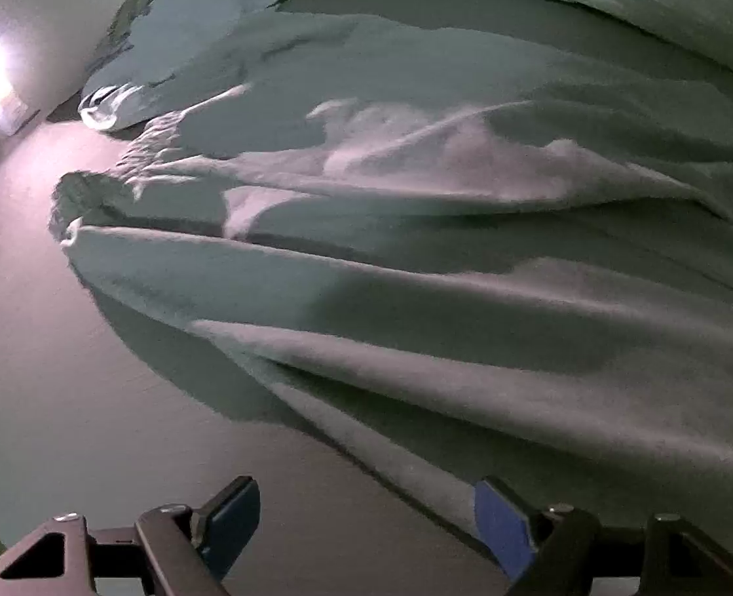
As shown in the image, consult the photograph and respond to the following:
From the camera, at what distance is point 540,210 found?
0.250m

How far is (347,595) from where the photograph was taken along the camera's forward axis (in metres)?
0.172

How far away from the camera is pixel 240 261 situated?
0.255 metres

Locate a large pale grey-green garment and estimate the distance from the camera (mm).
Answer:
(466, 301), 232 mm

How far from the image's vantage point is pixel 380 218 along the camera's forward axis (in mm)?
271

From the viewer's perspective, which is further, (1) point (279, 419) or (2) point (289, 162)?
(2) point (289, 162)

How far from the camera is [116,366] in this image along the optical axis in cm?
25.7

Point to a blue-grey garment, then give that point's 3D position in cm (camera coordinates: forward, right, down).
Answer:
(198, 25), at (50.7, -19.8, -33.4)

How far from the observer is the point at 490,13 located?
0.459 meters

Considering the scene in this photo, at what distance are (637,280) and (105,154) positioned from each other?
43.8cm

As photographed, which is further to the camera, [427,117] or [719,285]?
[427,117]

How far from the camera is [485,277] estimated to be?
238 millimetres

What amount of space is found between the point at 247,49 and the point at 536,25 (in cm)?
28.4

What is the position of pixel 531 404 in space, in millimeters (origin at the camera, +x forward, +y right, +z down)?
(198, 70, 44)

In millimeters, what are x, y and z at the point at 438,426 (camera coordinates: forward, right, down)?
(205, 31, 54)

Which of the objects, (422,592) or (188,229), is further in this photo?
(188,229)

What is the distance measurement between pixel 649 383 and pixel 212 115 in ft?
1.136

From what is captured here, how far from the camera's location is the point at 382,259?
0.256m

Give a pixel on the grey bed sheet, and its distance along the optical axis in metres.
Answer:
(60, 406), 0.248 metres

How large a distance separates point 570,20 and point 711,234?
0.335 m
